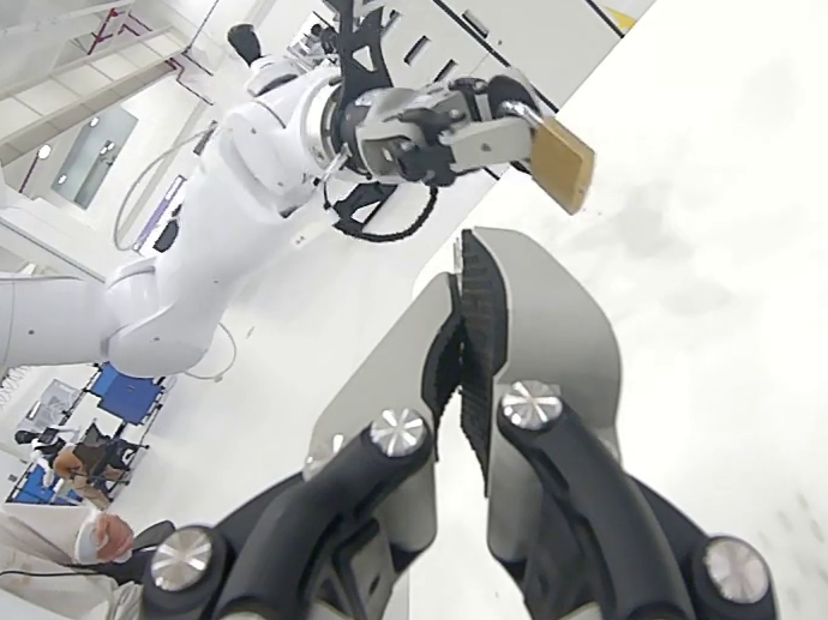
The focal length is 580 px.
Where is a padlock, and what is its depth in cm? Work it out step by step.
Pixel: (567, 162)
Edges: (532, 141), (589, 188)
Apparent size = sqrt((589 - 532)**2 + (188 - 141)**2) = 74 px
True size ~ 3.9 cm
Distance = focal length * true size / apparent size = 580 * 3.9 / 74 = 30.6 cm
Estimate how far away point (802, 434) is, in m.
0.223
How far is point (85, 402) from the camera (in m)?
4.361
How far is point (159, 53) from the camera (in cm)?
567.1
